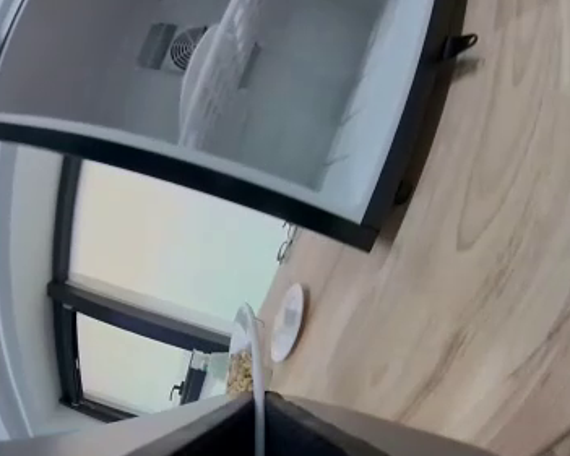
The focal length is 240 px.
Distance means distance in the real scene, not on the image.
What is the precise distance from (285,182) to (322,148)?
0.223 meters

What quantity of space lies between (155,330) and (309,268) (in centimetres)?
95.0

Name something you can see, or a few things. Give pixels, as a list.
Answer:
- plate [260,370]

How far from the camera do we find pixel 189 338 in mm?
1028

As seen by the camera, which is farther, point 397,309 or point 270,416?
point 397,309

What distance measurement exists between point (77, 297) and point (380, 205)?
1.359 metres

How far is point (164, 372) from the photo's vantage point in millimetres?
1101

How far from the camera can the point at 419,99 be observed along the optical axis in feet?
0.681

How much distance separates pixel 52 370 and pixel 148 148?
1713 millimetres

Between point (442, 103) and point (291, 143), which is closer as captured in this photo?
point (442, 103)

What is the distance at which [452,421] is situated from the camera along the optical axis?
0.100 m

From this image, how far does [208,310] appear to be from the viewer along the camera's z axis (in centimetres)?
111.2

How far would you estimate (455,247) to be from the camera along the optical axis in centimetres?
15.9

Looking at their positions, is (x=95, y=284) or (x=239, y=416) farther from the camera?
(x=95, y=284)

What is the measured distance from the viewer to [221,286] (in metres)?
1.091

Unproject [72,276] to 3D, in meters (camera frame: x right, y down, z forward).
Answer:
(-1.111, 0.215, 1.006)

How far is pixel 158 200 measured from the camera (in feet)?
3.273

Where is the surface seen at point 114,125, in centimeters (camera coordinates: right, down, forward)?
(-28.3, -18.5, 35.9)
